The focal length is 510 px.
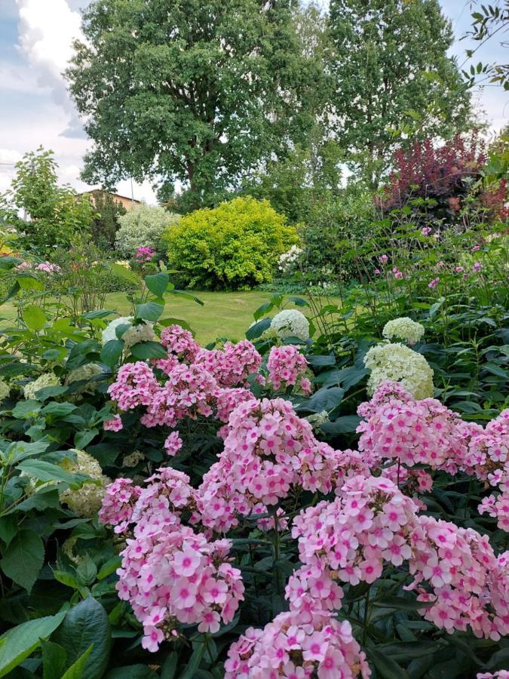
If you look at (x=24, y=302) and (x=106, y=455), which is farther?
(x=24, y=302)

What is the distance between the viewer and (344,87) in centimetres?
1967

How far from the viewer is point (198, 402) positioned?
1362 mm

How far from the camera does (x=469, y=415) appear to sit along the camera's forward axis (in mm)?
1542

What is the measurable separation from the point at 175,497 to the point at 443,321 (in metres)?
1.83

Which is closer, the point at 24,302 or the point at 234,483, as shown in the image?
the point at 234,483

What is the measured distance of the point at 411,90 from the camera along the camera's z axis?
19375mm

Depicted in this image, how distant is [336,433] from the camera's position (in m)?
1.47

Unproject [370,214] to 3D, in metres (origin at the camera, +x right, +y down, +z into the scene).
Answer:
(2.04, -2.19, 8.95)

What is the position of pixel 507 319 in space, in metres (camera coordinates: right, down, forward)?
(1.25, -0.10, 2.53)

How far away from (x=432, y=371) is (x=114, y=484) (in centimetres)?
119

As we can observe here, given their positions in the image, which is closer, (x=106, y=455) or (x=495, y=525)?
(x=495, y=525)

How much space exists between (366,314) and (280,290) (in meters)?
6.94

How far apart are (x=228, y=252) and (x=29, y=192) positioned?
14.5 ft

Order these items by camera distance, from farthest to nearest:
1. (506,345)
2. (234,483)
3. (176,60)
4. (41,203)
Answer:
(176,60) > (41,203) > (506,345) > (234,483)

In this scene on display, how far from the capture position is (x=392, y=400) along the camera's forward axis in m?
1.09

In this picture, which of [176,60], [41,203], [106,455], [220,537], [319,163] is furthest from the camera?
[319,163]

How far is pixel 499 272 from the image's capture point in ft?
10.2

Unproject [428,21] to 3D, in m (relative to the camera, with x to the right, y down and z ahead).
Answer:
(6.70, -12.22, 19.58)

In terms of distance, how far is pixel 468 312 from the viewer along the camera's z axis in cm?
256

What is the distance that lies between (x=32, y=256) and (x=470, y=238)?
2804 mm

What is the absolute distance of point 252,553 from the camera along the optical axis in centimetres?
104

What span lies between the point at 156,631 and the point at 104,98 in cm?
1986
